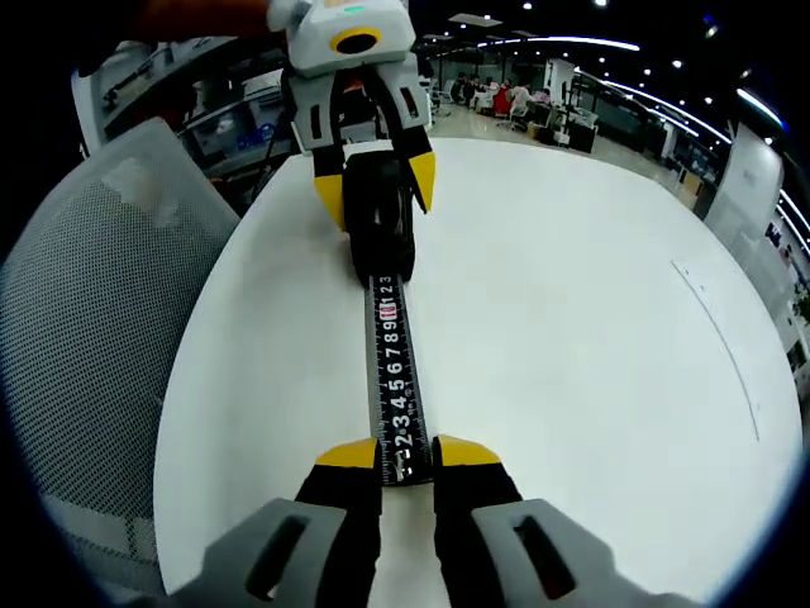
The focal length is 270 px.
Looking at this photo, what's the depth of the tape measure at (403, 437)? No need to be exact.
Depth: 5 in.
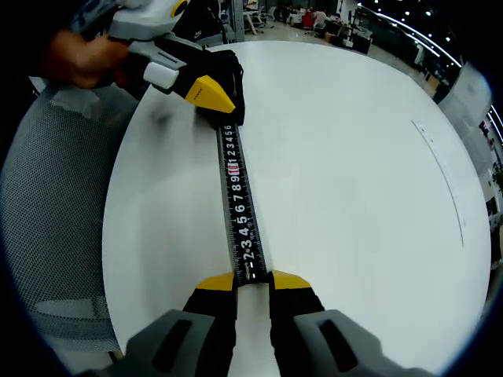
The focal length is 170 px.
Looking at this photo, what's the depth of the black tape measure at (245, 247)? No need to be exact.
Depth: 5 in.
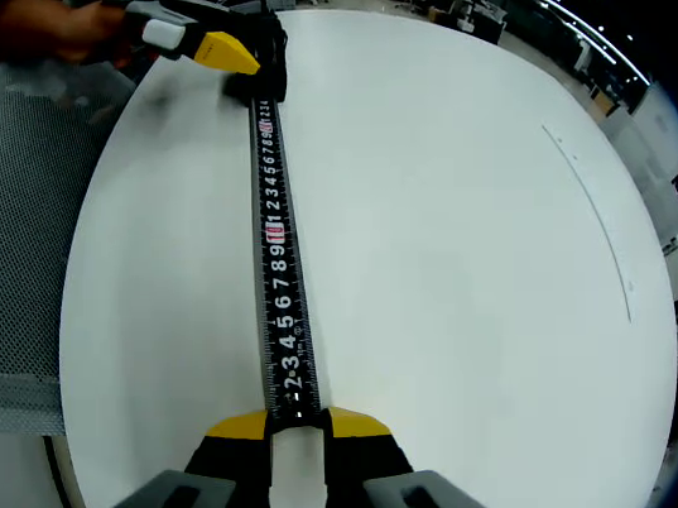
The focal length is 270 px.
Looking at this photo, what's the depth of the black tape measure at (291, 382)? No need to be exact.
Depth: 5 in.
